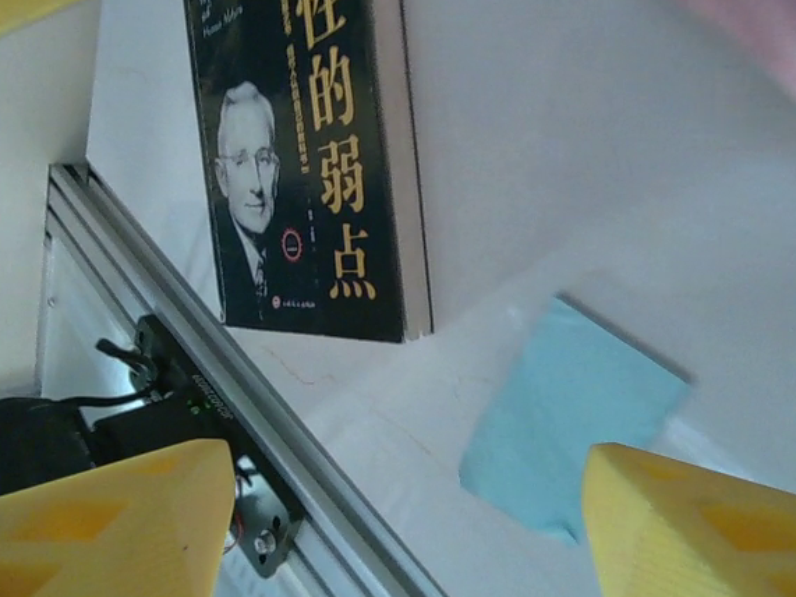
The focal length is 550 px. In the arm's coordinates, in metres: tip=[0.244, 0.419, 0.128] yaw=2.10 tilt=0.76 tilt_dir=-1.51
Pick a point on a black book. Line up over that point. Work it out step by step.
Black book: pixel (307, 147)
Going straight down, the gripper lands at: (628, 337)
Offset right in the image: about -0.141 m
Offset up in the image: about 0.066 m
Image right, in the arm's axes = (cos(yaw), sin(yaw)) = (cos(2.10), sin(2.10)) = (-0.505, 0.863)
Image up, in the arm's axes = (-sin(yaw), cos(yaw)) = (-0.863, -0.505)
Move = offset right * image right + offset up * image up = -0.141 * (-0.505, 0.863) + 0.066 * (-0.863, -0.505) = (0.014, -0.155) m
New position = tip + move = (0.244, 0.419) + (0.014, -0.155) = (0.258, 0.264) m
Distance to move = sqrt(0.014^2 + (-0.155)^2) = 0.156 m
Lined up to begin with (within 0.02 m)? 0.156 >= 0.02, so no
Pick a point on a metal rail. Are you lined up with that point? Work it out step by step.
Metal rail: pixel (209, 371)
Going straight down, the gripper lands at: (628, 337)
Offset right in the image: about -0.266 m
Offset up in the image: about -0.073 m
Image right, in the arm's axes = (cos(yaw), sin(yaw)) = (cos(2.10), sin(2.10)) = (-0.505, 0.863)
Image up, in the arm's axes = (-sin(yaw), cos(yaw)) = (-0.863, -0.505)
Move = offset right * image right + offset up * image up = -0.266 * (-0.505, 0.863) + (-0.073) * (-0.863, -0.505) = (0.197, -0.193) m
New position = tip + move = (0.244, 0.419) + (0.197, -0.193) = (0.441, 0.226) m
Distance to move = sqrt(0.197^2 + (-0.193)^2) = 0.276 m
Lined up (within 0.02 m)? 0.276 >= 0.02, so no
